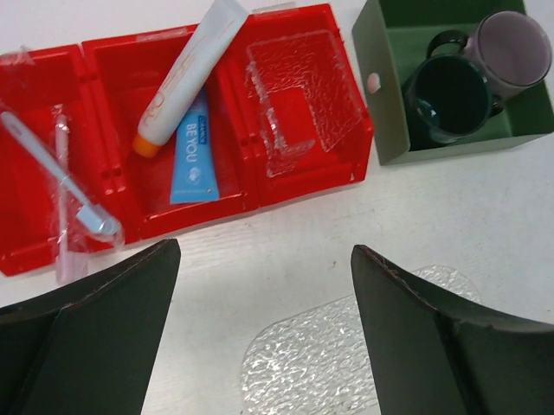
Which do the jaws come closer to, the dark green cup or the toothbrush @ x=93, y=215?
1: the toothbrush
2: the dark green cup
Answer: 1
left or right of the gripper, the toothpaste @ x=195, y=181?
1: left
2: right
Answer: 1
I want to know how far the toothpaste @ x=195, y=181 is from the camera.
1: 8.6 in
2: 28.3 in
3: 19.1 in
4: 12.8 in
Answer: 4
